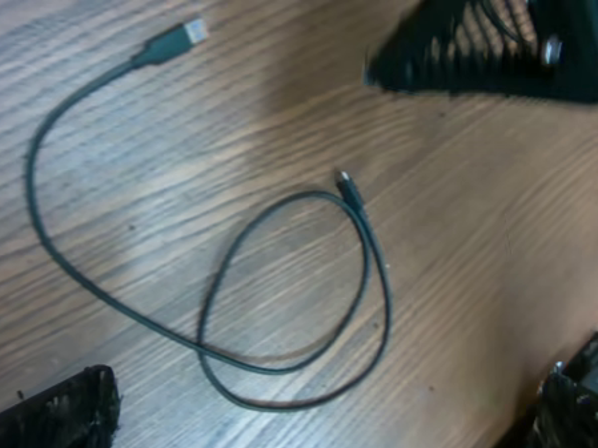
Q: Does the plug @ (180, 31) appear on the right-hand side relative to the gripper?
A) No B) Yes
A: A
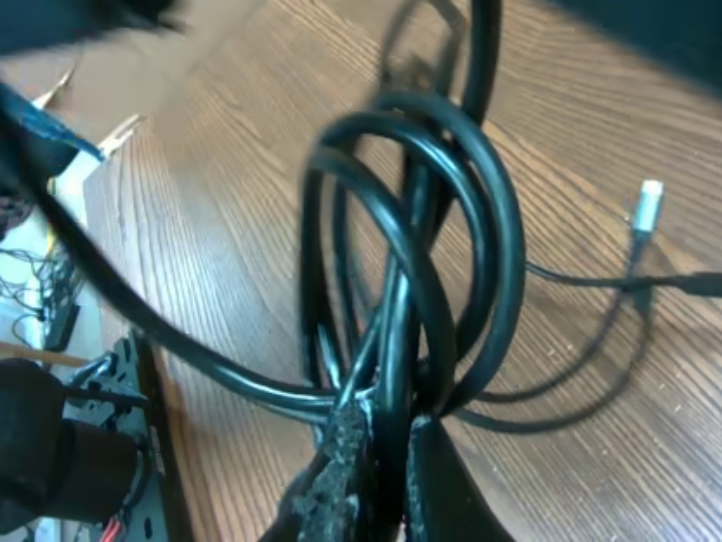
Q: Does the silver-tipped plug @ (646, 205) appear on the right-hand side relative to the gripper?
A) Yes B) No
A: A
